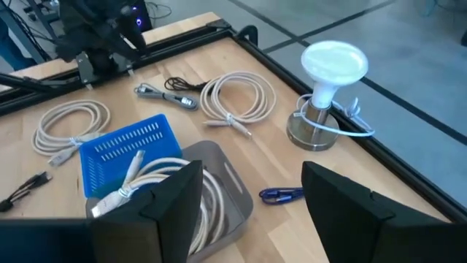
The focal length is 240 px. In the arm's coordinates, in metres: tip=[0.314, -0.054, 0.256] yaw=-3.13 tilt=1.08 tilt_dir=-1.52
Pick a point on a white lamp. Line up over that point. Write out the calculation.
White lamp: at (328, 88)
Spot straight below the gripper: below the image
Error right in the image: about 0.125 m
Error up in the image: about 0.226 m
Image right, in the arm's axes = (cos(yaw), sin(yaw)) = (cos(-3.13), sin(-3.13)) = (-1.000, -0.012)
Image up, in the arm's axes = (-sin(yaw), cos(yaw)) = (0.012, -1.000)
Move = error right * image right + error up * image up = 0.125 * (-1.000, -0.012) + 0.226 * (0.012, -1.000) = (-0.122, -0.228) m
Goal = tip + move = (0.314, -0.054) + (-0.122, -0.228) = (0.192, -0.282) m
Length of the move = sqrt((-0.122)^2 + (-0.228)^2) = 0.259 m
Already lined up (within 0.02 m)? 0.259 >= 0.02, so no
